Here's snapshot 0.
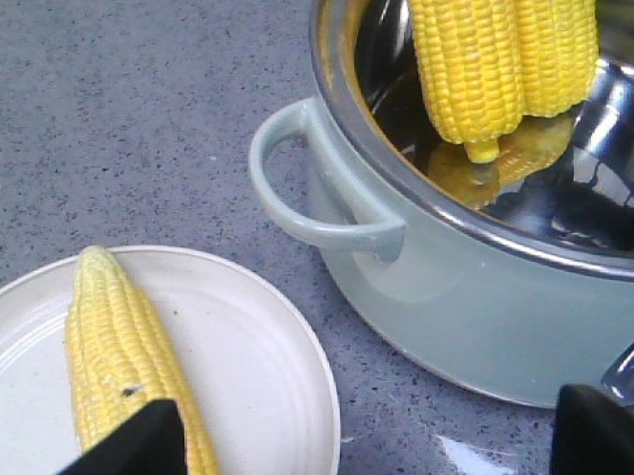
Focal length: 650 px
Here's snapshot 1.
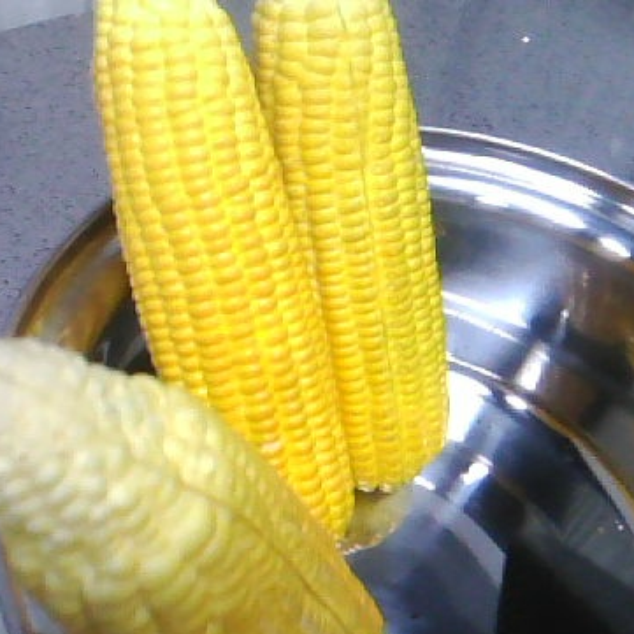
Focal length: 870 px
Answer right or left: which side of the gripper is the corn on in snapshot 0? Right.
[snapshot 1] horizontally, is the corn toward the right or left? Left.
